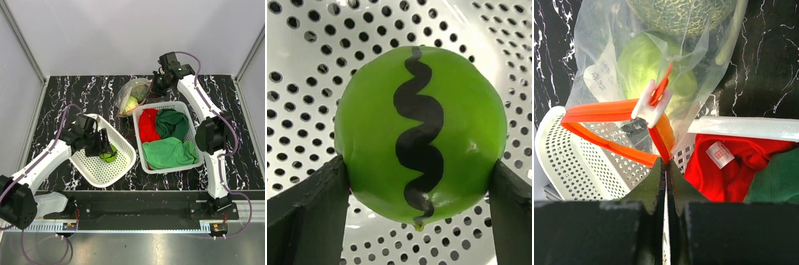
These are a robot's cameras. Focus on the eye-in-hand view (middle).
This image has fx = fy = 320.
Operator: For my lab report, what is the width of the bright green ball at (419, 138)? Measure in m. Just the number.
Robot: 0.070
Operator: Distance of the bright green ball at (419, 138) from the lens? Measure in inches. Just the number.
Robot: 4.7
